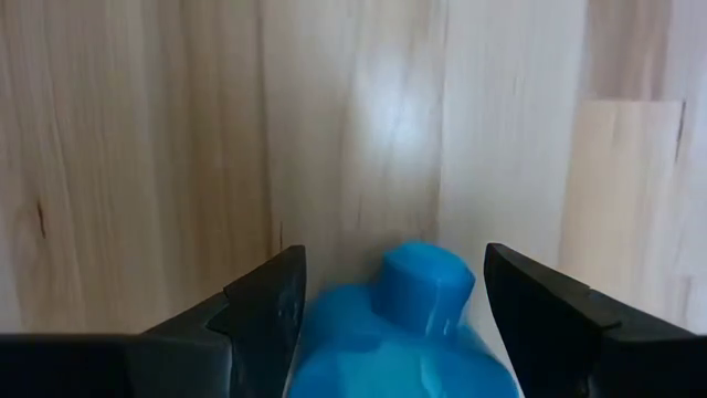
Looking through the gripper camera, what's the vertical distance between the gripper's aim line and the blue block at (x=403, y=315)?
9 millimeters down
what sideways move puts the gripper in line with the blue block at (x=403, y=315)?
2 millimeters right
